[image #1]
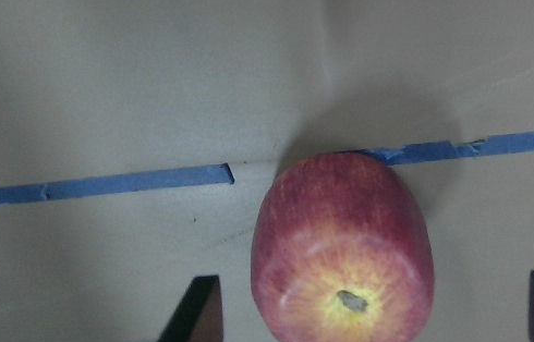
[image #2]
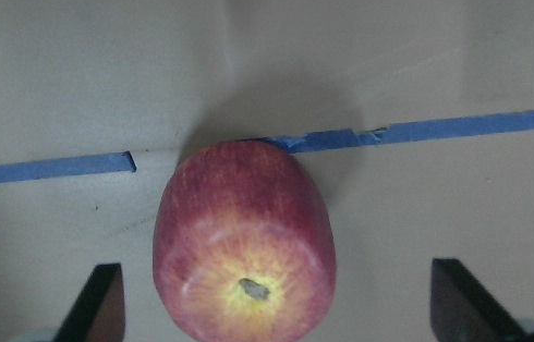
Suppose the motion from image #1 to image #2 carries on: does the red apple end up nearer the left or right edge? left
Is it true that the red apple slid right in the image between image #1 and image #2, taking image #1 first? no
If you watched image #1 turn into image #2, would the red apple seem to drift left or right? left
